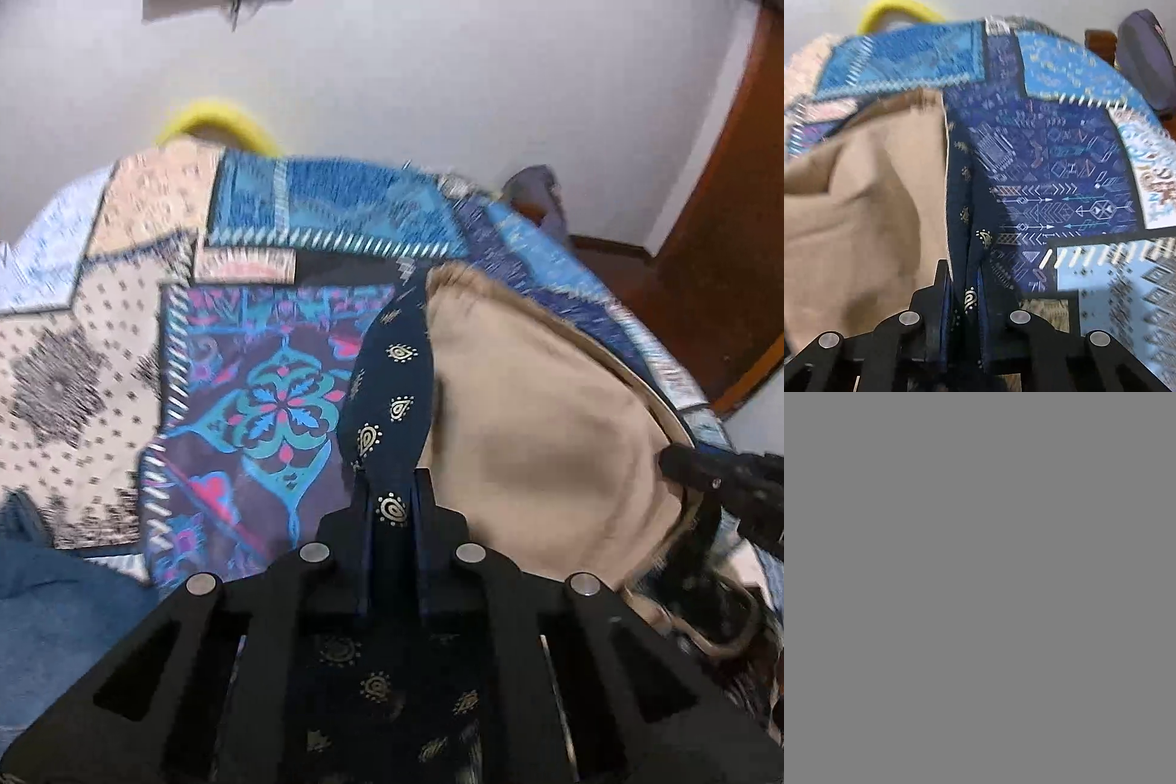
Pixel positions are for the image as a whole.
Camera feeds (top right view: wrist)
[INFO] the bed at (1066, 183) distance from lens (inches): 7.5
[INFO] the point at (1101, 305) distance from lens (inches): 5.7
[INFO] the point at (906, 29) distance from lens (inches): 14.3
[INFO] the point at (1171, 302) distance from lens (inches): 5.1
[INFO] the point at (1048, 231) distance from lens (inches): 7.0
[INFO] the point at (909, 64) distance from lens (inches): 13.0
